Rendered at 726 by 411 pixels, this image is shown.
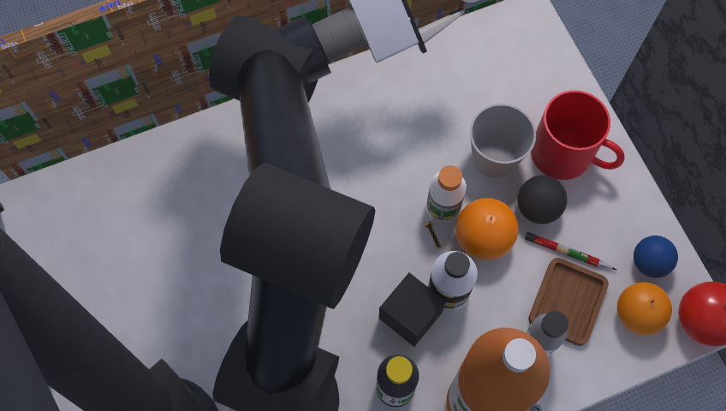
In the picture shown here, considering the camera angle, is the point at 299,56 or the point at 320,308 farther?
the point at 299,56

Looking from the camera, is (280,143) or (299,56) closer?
(280,143)

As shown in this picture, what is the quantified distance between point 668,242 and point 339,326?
1.467 feet

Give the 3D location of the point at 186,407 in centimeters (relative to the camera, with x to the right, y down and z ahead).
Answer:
(-19.8, 22.6, 98.6)

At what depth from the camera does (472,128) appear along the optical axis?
1184 millimetres

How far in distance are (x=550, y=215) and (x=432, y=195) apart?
0.533ft

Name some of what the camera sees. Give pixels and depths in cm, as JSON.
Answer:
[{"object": "bottle", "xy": [500, 373], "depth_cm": 87.0}]

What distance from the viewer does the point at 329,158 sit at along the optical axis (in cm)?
125.8

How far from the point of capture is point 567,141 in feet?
4.142

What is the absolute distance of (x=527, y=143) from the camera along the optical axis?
1.201m

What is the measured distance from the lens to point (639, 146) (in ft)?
6.352

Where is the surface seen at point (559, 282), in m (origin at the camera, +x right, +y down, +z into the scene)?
(0.265, 0.104, 1.188)

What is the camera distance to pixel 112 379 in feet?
2.774

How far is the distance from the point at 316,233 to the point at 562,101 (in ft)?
1.896

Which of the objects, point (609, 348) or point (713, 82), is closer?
point (609, 348)

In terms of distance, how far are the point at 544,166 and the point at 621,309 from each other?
0.741 feet

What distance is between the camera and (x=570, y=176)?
4.058ft

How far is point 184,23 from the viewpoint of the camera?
1230 millimetres
